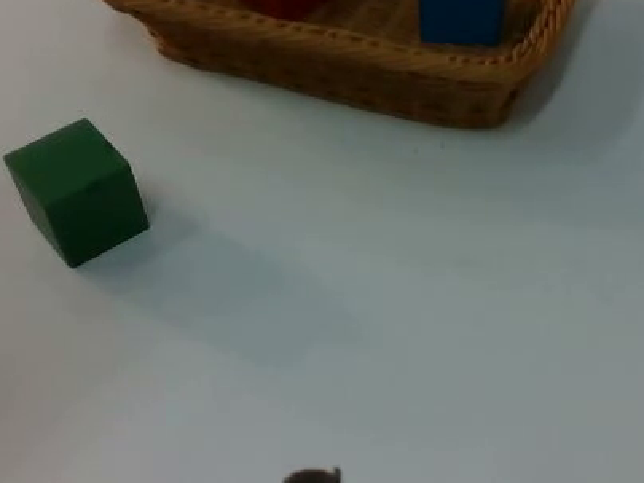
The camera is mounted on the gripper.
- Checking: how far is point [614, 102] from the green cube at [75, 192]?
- Around 31.7 centimeters.
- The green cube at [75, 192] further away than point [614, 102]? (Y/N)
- N.
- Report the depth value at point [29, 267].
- Around 53.7 centimeters.
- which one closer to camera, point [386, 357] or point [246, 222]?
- Point [386, 357].
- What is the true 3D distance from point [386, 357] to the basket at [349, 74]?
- Around 18.5 centimeters.
